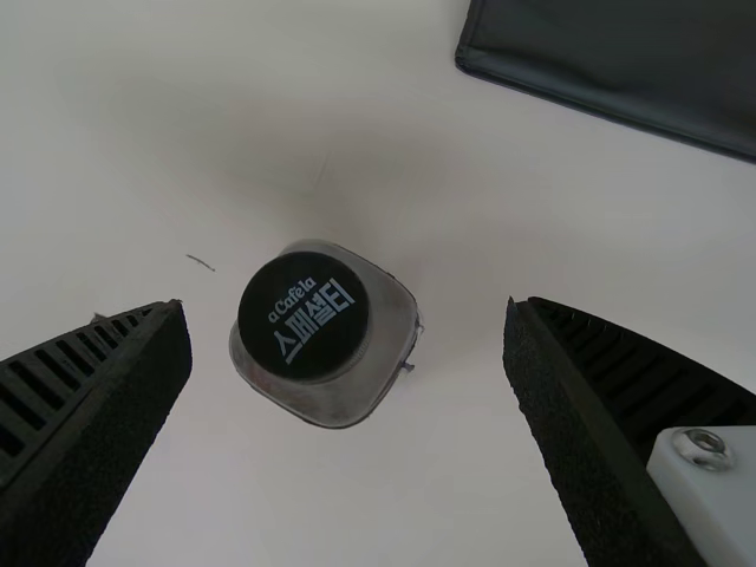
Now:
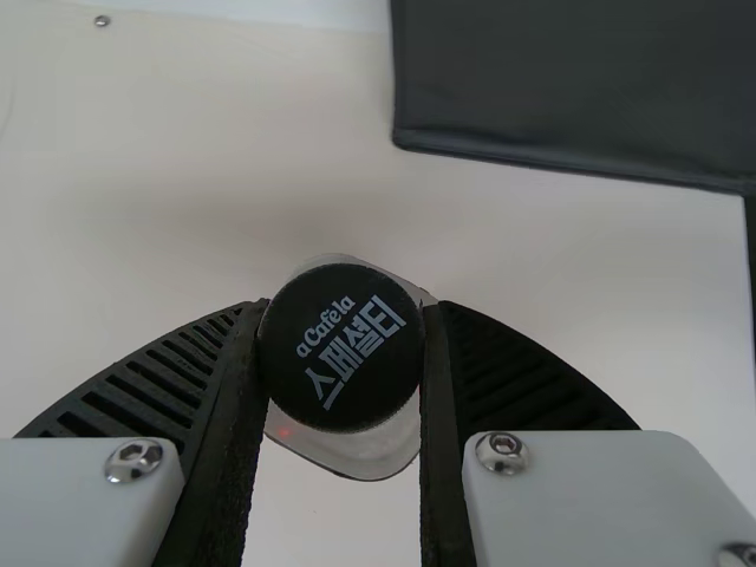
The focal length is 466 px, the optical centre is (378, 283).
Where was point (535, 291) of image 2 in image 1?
[588, 261]
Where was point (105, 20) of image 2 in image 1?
out of view
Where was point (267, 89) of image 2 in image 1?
out of view
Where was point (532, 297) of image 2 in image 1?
[583, 267]
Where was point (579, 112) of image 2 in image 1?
[692, 58]
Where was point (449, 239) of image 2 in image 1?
[501, 186]
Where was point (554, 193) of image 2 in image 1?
[630, 154]
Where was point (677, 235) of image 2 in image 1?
out of view
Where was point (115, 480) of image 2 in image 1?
out of view
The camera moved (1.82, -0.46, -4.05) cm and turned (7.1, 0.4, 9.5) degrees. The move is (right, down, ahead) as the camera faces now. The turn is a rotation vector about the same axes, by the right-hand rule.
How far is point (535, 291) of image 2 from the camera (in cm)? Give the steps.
Same point in image 1: (588, 261)
Lens distortion: small
Without the rotation = (588, 261) rotated by (-7.1, -0.4, -9.5) degrees = (582, 285)
Shift in x = 582 - 535 = 47 px
Pixels from centre = 582 - 378 = 204 px
Depth = (focal length × move right - pixels from centre × move ahead) / shift = (466 × 1.82 - 204 × (-4.05)) / 47 = (848.12 - (-826.2)) / 47 = 1674.32 / 47 = 35.6 cm
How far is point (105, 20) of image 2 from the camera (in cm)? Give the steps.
Same point in image 1: out of view, so can't triangulate
Depth ≈ 46.3 cm
